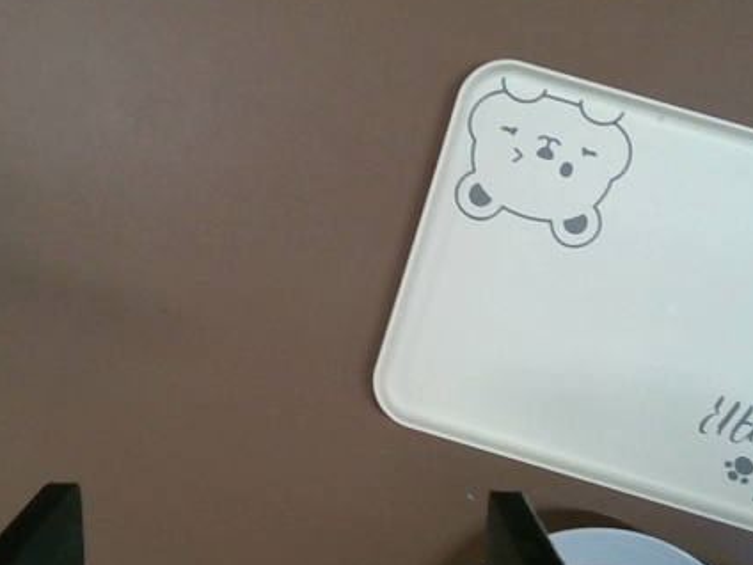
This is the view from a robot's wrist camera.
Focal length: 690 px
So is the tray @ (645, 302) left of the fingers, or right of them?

Right.

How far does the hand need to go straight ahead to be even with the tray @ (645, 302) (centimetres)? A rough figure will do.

32 centimeters.

